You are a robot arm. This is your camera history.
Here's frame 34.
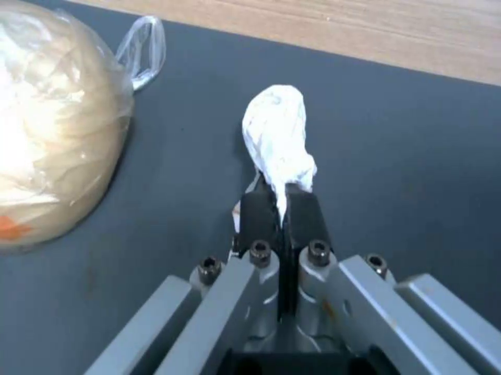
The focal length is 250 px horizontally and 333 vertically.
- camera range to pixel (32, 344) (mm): 92
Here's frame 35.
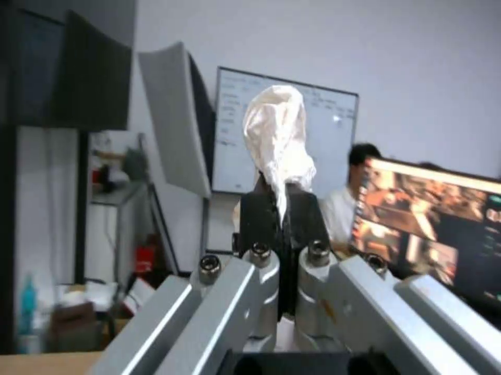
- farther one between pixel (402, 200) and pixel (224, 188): pixel (224, 188)
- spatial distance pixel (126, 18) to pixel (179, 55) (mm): 285
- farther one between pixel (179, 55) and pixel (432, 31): pixel (432, 31)
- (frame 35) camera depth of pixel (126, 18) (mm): 1294
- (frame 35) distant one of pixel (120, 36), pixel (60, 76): pixel (120, 36)
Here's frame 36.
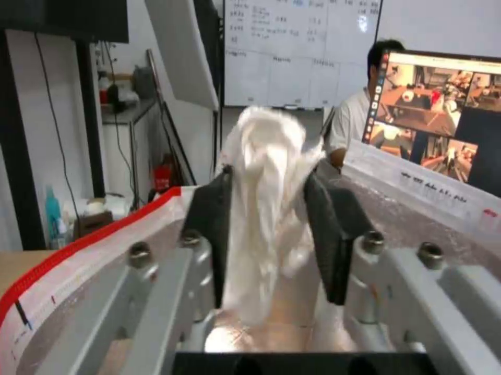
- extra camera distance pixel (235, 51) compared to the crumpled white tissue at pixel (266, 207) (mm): 2430
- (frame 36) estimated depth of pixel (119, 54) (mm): 2564
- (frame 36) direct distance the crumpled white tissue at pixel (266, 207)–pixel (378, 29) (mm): 3155
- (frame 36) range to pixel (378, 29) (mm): 2685
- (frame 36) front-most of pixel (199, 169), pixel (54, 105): pixel (54, 105)
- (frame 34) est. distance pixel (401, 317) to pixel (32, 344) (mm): 123
